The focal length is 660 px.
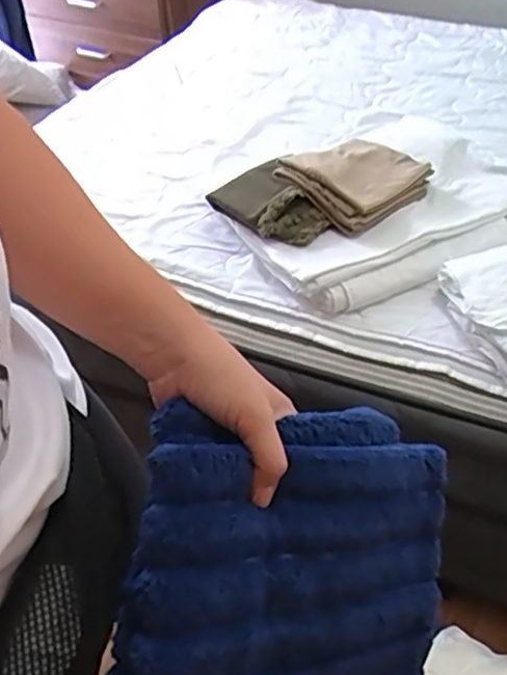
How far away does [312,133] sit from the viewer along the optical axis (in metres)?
1.377

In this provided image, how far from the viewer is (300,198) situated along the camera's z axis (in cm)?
103.5

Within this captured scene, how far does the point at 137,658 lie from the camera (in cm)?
32.4

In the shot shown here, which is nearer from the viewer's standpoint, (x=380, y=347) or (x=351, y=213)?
(x=380, y=347)

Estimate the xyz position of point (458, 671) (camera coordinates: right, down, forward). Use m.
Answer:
(0.185, 0.302, 0.591)

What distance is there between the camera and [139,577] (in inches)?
13.11

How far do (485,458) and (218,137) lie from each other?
0.834 meters

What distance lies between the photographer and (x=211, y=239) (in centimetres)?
111.2

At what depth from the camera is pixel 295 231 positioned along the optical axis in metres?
1.006

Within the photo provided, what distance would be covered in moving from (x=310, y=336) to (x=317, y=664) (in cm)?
60.3

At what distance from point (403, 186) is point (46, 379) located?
2.749 ft

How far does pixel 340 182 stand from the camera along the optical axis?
101.2 cm

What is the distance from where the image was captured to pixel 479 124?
1.472 m

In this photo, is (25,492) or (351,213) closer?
(25,492)

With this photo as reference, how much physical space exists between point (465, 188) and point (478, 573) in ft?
2.123

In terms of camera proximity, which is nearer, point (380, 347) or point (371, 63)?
point (380, 347)

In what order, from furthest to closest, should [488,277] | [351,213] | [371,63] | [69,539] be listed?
[371,63] > [351,213] > [488,277] > [69,539]

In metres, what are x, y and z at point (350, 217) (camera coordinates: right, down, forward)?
(0.150, -0.185, 1.014)

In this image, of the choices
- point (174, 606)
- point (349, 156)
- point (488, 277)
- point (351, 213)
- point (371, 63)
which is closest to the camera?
point (174, 606)

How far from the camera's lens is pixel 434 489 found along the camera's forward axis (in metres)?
0.455

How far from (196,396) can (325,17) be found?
183.0 cm

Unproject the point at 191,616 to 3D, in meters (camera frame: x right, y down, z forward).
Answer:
(-0.030, 0.138, 0.324)

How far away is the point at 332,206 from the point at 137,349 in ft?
2.307
